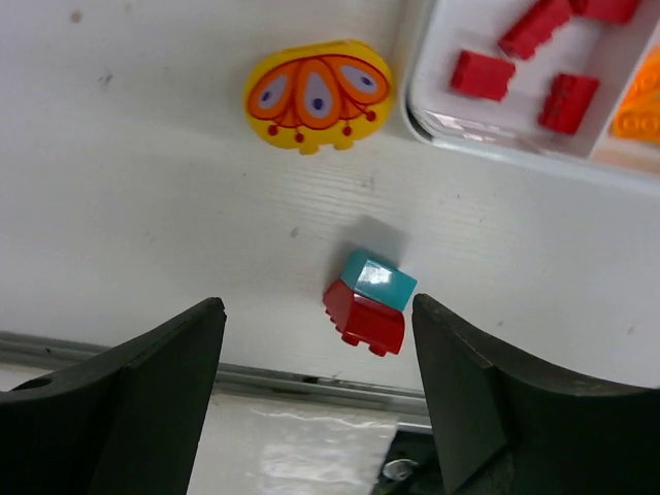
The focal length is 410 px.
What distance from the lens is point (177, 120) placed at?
203 millimetres

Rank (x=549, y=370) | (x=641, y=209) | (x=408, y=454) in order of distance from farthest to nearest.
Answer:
(x=408, y=454)
(x=641, y=209)
(x=549, y=370)

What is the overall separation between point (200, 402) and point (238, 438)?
244 mm

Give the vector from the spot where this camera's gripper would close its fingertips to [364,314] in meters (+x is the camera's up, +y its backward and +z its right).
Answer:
(-0.013, -0.056, 0.022)

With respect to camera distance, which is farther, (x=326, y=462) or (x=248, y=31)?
(x=326, y=462)

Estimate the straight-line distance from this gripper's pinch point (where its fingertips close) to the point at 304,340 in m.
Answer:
0.139

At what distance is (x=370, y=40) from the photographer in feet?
0.602

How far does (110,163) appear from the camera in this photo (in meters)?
0.215

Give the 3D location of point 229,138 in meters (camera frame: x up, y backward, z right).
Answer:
(0.057, -0.208, -0.052)

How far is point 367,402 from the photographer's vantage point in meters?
0.315

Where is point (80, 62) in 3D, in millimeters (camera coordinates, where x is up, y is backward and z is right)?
(88, -189, -118)

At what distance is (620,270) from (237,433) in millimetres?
301

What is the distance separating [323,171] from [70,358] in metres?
0.233

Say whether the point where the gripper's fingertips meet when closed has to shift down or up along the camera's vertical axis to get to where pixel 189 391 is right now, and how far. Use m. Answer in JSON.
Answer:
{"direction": "down", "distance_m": 0.020}

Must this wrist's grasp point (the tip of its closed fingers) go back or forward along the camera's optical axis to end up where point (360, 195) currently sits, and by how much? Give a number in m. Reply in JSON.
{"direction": "forward", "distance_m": 0.074}

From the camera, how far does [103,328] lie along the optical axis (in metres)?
0.276

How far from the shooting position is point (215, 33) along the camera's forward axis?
0.183 meters

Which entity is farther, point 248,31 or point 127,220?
point 127,220

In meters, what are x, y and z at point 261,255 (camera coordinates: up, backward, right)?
(-0.003, -0.244, -0.042)

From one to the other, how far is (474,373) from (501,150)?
113mm

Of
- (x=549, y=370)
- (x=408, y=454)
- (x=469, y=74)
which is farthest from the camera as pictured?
(x=408, y=454)

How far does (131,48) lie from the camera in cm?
18.6

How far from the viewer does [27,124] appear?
204mm

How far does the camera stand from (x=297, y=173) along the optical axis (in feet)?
0.713

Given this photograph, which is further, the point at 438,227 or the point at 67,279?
the point at 67,279

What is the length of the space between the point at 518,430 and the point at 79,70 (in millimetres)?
227
